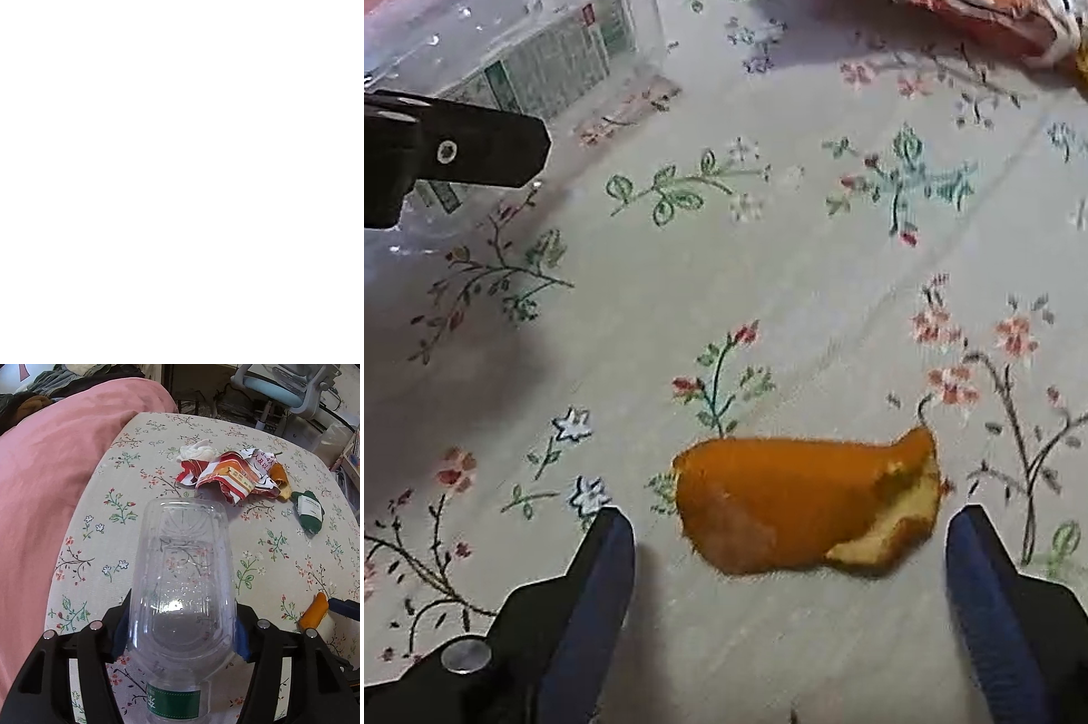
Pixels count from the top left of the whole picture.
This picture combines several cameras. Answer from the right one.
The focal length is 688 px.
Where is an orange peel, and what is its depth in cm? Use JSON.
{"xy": [806, 501], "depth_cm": 11.1}
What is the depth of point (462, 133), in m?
0.133
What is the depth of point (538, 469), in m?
0.138
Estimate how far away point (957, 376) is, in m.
0.145
